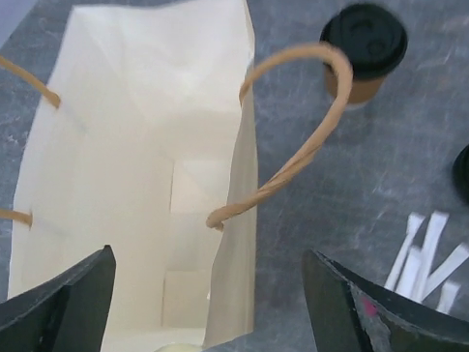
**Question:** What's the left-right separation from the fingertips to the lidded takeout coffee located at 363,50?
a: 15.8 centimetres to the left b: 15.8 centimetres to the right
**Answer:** b

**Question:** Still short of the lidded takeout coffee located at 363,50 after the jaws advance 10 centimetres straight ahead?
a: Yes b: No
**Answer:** a

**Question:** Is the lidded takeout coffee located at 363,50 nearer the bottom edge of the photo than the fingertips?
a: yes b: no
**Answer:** b

